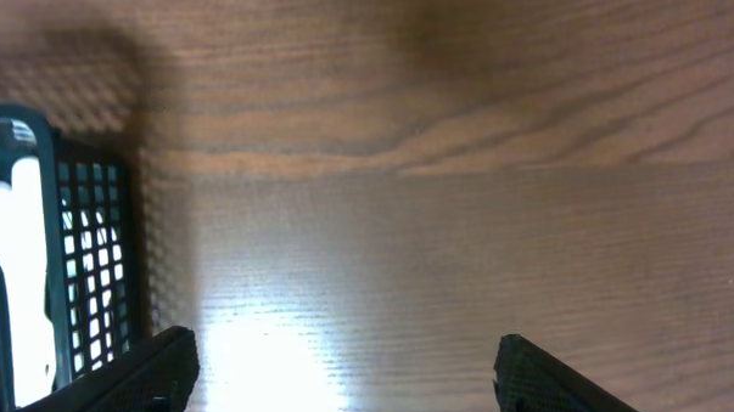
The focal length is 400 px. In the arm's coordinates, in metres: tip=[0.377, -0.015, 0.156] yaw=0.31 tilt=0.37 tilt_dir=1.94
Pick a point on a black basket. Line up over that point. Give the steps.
Black basket: pixel (91, 229)
Going straight down, the gripper lands at: (350, 256)
Error right in the image ≈ -0.139 m
Error up in the image ≈ 0.021 m
Image right, in the arm's axes = (cos(yaw), sin(yaw)) = (cos(0.31), sin(0.31)) = (0.952, 0.305)
Image up, in the arm's axes = (-sin(yaw), cos(yaw)) = (-0.305, 0.952)
Move = error right × image right + error up × image up = -0.139 × (0.952, 0.305) + 0.021 × (-0.305, 0.952) = (-0.139, -0.022) m
Target = tip + move = (0.377, -0.015) + (-0.139, -0.022) = (0.238, -0.037) m
Length of the move = √((-0.139)² + (-0.022)²) = 0.141 m
Already lined up (within 0.02 m)? 0.141 ≥ 0.02, so no
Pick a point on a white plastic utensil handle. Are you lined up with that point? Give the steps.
White plastic utensil handle: pixel (10, 208)
Going straight down, the gripper lands at: (350, 256)
Error right in the image ≈ -0.220 m
Error up in the image ≈ 0.031 m
Image right, in the arm's axes = (cos(yaw), sin(yaw)) = (cos(0.31), sin(0.31)) = (0.952, 0.305)
Image up, in the arm's axes = (-sin(yaw), cos(yaw)) = (-0.305, 0.952)
Move = error right × image right + error up × image up = -0.220 × (0.952, 0.305) + 0.031 × (-0.305, 0.952) = (-0.219, -0.038) m
Target = tip + move = (0.377, -0.015) + (-0.219, -0.038) = (0.158, -0.053) m
Length of the move = √((-0.219)² + (-0.038)²) = 0.222 m
Lined up (within 0.02 m)? 0.222 ≥ 0.02, so no
